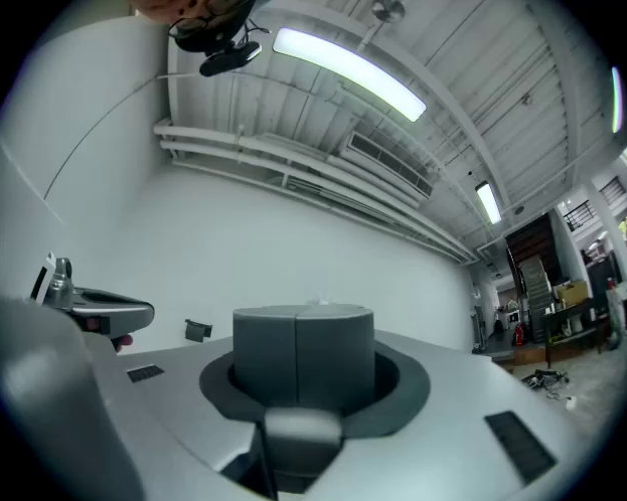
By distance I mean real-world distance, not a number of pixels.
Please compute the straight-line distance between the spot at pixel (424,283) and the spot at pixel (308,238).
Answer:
around 6.2 ft
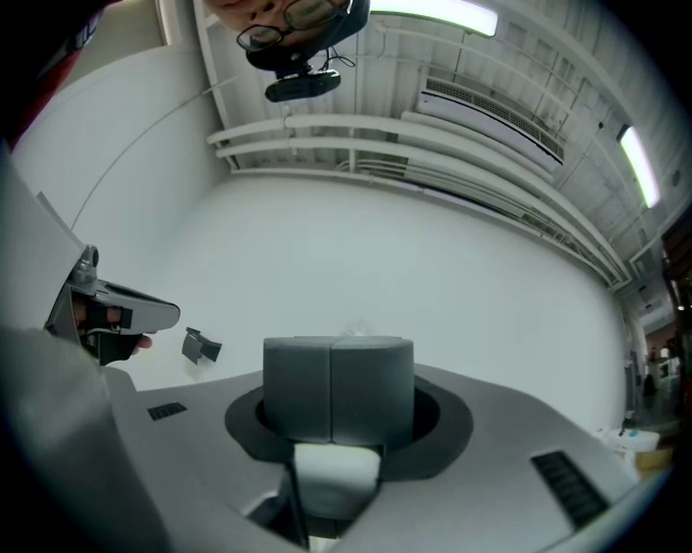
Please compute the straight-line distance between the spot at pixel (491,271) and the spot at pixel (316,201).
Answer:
around 4.2 ft
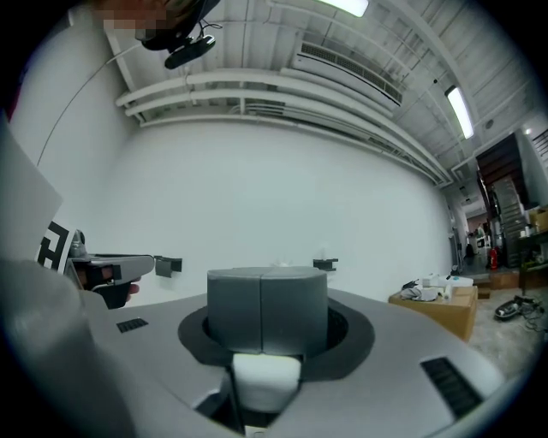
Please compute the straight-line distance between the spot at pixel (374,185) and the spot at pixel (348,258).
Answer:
around 3.1 ft
